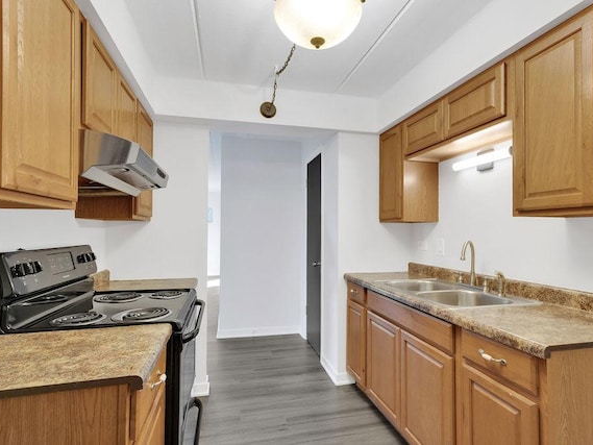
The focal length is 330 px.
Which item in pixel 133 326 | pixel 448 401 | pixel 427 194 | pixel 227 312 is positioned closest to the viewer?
pixel 133 326

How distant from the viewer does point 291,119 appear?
2741mm

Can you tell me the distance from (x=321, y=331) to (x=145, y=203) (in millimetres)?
2006

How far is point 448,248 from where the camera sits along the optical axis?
2531 mm

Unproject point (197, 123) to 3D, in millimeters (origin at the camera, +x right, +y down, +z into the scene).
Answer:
(-806, -807, 2715)

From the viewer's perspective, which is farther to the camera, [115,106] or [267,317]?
[267,317]

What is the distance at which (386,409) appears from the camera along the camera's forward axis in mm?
2133

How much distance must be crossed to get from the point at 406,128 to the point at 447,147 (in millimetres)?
422

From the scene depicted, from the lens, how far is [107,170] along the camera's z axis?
4.74ft

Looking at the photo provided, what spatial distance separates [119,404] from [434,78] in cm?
235

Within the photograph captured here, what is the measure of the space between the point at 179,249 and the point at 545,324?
238 centimetres

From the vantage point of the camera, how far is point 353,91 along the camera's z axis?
2.78 m

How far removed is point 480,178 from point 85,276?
250 centimetres

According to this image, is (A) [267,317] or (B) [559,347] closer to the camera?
(B) [559,347]

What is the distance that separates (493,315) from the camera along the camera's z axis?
1438 mm

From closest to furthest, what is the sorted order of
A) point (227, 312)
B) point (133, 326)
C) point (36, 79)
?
point (36, 79)
point (133, 326)
point (227, 312)

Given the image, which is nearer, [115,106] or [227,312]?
[115,106]

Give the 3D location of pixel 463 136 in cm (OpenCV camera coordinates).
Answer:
(100, -52, 198)

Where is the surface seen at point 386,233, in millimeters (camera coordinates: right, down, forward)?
(806, 103, 2971)

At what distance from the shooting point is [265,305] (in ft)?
13.4

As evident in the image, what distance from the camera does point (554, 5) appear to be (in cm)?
138

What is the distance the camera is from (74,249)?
1.79 meters

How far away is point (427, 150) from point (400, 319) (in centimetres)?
119
